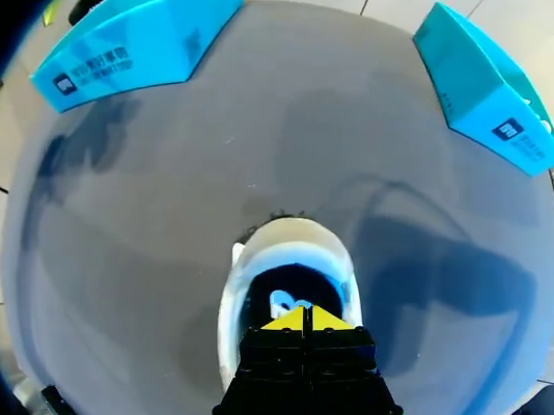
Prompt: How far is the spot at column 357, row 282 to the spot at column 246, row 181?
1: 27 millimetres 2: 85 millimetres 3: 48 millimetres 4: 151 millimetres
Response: 4: 151 millimetres

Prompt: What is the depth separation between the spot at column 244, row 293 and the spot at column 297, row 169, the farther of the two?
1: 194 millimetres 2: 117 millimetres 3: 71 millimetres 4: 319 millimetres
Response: 2: 117 millimetres

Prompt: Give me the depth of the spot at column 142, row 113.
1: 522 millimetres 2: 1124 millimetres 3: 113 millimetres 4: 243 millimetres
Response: 4: 243 millimetres

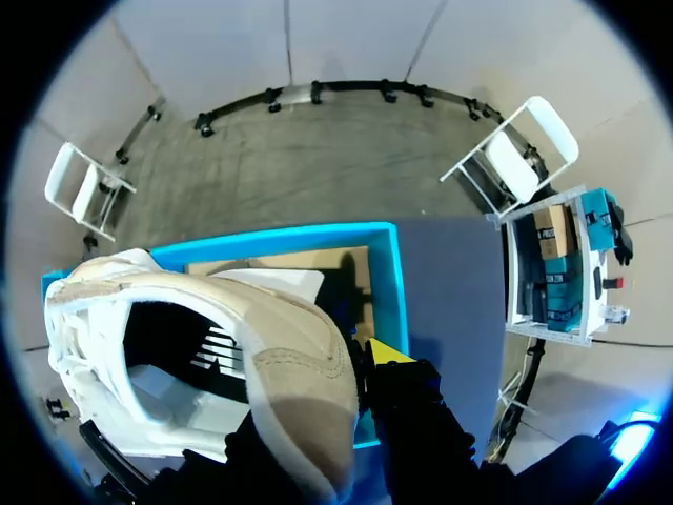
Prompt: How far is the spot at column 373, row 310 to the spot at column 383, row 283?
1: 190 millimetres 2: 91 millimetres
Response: 2: 91 millimetres

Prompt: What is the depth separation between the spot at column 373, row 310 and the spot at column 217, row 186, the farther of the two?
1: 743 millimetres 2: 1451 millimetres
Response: 1: 743 millimetres

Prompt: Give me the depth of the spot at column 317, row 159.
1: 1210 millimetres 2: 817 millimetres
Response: 1: 1210 millimetres

